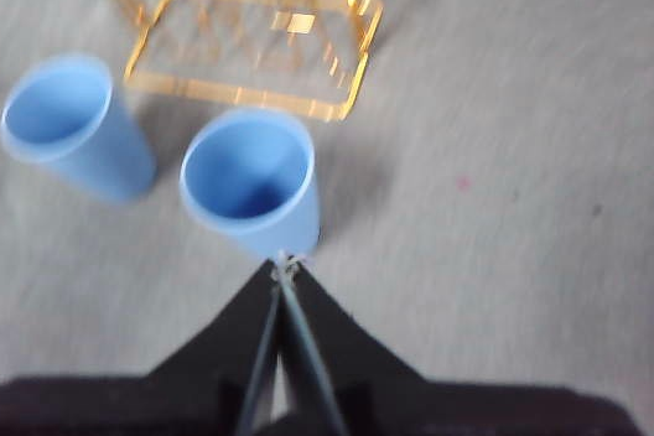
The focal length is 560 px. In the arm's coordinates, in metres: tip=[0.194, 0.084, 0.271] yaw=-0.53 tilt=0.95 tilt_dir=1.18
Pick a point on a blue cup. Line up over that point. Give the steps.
Blue cup: at (67, 123)
Spot straight below the gripper: (362, 426)
Error right in the picture ≈ -0.220 m
Error up in the picture ≈ 0.220 m
Picture right, in the arm's axes = (cos(yaw), sin(yaw)) = (cos(-0.53), sin(-0.53)) = (0.863, -0.506)
Picture up, in the arm's axes = (-sin(yaw), cos(yaw)) = (0.506, 0.863)
Move = error right × picture right + error up × picture up = -0.220 × (0.863, -0.506) + 0.220 × (0.506, 0.863) = (-0.079, 0.301) m
Target = tip + move = (0.194, 0.084) + (-0.079, 0.301) = (0.115, 0.385) m
Length of the move = √((-0.079)² + 0.301²) = 0.311 m
Lined up to begin with (within 0.02 m)? 0.311 ≥ 0.02, so no
